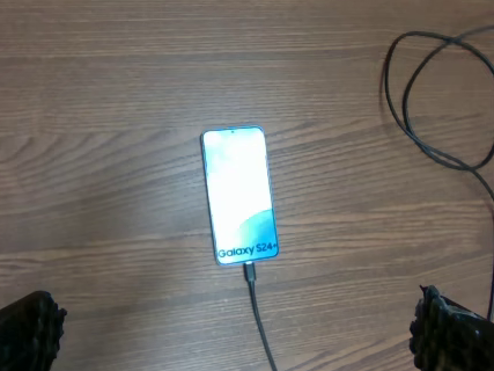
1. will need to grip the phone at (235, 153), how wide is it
Best guess: 2.9 inches.
